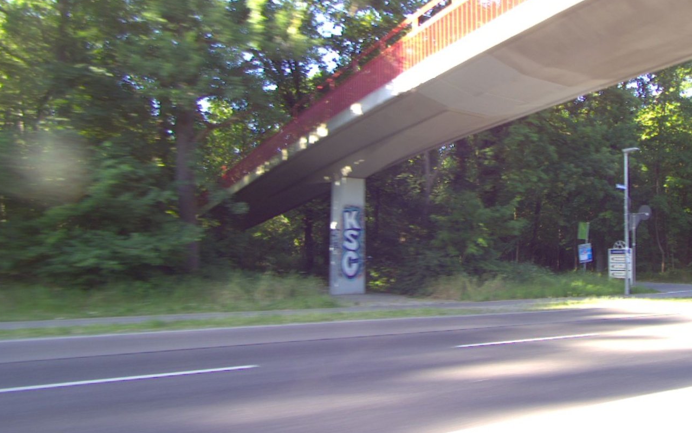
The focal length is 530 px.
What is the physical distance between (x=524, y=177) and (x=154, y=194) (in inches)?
582

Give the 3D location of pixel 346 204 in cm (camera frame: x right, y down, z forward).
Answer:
(4, -39, 1946)

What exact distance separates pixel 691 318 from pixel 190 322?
9.89 meters

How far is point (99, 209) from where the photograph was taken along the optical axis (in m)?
14.9

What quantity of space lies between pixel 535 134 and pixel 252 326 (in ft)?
49.9

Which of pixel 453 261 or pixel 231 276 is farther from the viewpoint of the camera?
pixel 453 261

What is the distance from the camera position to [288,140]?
19.5 metres

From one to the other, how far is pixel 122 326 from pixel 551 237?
42105mm

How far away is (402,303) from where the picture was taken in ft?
45.4

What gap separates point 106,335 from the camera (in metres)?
8.13

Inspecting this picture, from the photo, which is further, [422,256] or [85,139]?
[422,256]

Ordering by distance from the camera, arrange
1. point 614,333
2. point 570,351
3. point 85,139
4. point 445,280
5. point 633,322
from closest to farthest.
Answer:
point 570,351, point 614,333, point 633,322, point 85,139, point 445,280

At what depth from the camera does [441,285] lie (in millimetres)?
18088

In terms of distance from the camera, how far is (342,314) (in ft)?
34.6

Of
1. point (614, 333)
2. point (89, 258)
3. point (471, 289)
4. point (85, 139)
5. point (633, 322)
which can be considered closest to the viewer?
point (614, 333)

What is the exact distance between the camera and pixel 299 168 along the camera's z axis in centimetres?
2131

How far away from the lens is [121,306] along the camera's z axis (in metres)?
12.8

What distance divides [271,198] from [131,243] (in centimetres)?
1309

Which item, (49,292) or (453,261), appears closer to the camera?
(49,292)

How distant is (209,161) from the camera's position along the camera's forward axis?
16.2 metres

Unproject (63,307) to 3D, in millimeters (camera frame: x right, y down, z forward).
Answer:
(-6243, 1979, 12600)

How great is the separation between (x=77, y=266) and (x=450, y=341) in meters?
10.4

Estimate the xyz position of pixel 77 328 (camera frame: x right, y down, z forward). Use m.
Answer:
(-4.26, 1.73, 9.00)
